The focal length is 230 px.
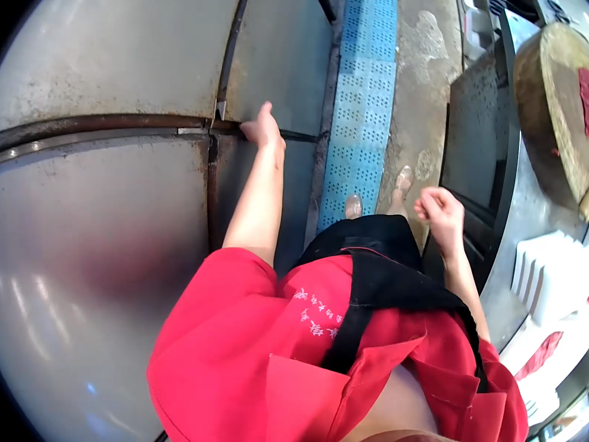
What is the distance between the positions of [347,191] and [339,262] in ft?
3.195

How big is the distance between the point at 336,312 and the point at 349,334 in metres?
0.026

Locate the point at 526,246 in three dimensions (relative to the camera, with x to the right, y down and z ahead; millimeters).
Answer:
(453, 54, 265)

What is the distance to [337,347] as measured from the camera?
0.523 feet

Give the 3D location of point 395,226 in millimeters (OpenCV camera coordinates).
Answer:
(325, 17, 680)

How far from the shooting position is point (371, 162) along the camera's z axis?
1.089 m

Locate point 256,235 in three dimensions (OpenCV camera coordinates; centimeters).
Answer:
(-5.6, 2.2, 33.8)

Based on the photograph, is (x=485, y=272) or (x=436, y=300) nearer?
(x=436, y=300)

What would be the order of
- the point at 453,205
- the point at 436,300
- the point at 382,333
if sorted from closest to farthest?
the point at 382,333, the point at 436,300, the point at 453,205

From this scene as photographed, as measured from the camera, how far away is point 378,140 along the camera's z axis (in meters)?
1.029

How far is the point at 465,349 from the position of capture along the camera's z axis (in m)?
0.146

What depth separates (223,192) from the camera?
443 millimetres

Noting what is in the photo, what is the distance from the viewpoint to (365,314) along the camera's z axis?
0.611 ft

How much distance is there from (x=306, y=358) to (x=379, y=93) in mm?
1179

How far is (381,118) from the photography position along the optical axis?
3.258 feet

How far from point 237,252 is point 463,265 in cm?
34.1

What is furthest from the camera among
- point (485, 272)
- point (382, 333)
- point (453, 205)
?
point (485, 272)

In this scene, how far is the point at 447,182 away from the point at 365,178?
0.444m

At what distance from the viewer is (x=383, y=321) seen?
185 millimetres

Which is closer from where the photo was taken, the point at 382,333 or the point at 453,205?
the point at 382,333

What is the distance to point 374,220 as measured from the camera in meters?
0.691

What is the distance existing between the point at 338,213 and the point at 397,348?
1.102m
